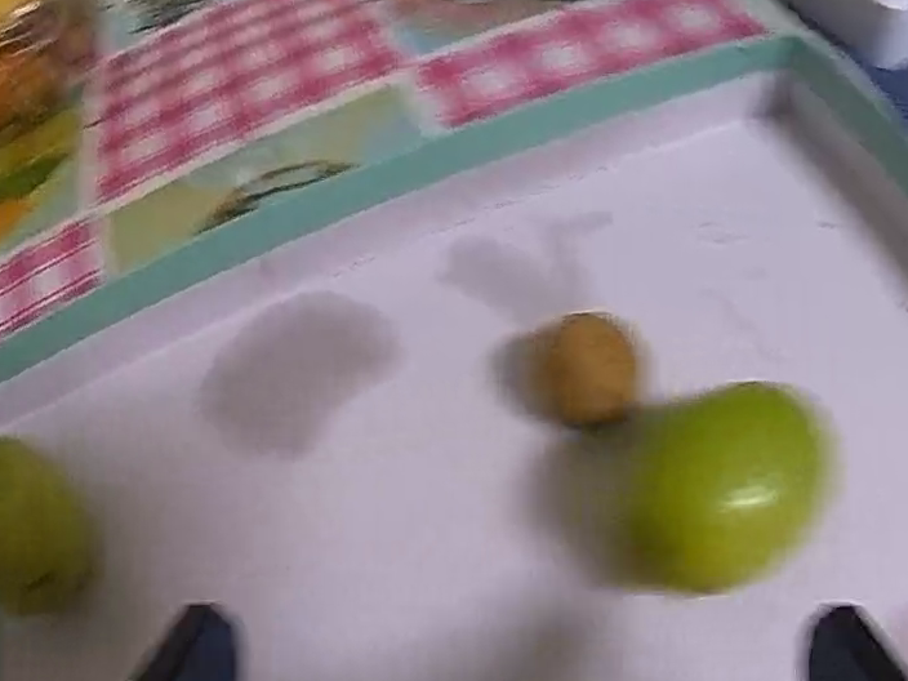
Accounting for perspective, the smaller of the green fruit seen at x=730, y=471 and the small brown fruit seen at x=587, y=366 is the small brown fruit.
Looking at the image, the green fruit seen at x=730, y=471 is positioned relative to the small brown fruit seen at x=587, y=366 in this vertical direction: down.
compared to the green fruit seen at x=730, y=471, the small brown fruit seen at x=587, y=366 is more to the left in this shot.
